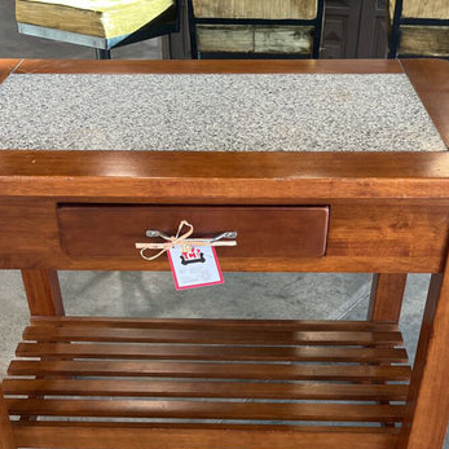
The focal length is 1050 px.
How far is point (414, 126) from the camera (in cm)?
179.0
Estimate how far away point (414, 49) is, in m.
2.65
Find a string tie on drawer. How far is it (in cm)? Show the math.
Pixel: (181, 242)
Opposite edges: (136, 247), (236, 234)
Size in the image = √((236 - 136)² + (247 - 234)²) = 101 px
Actual size ≈ 16.2 cm
Depth = focal length · actual size / size in the image = 1050 · 16.2 / 101 = 168.4 cm
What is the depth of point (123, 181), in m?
1.62
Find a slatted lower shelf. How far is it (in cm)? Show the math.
Pixel: (208, 383)
Opposite edges: (3, 383), (406, 387)
Size in the image = √((406 - 3)² + (387 - 383)²) = 403 px
Actual size ≈ 84.8 cm
Depth = focal length · actual size / size in the image = 1050 · 84.8 / 403 = 220.9 cm
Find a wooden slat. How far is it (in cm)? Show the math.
Pixel: (205, 390)
Opposite edges: (3, 386), (406, 390)
Size in the image = √((406 - 3)² + (390 - 386)²) = 403 px
Actual size ≈ 83.2 cm
Depth = focal length · actual size / size in the image = 1050 · 83.2 / 403 = 216.8 cm
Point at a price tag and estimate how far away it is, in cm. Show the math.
Pixel: (194, 267)
Opposite edges: (168, 256), (221, 276)
Size in the image = √((221 - 168)² + (276 - 256)²) = 57 px
Actual size ≈ 9.1 cm
Depth = focal length · actual size / size in the image = 1050 · 9.1 / 57 = 167.6 cm
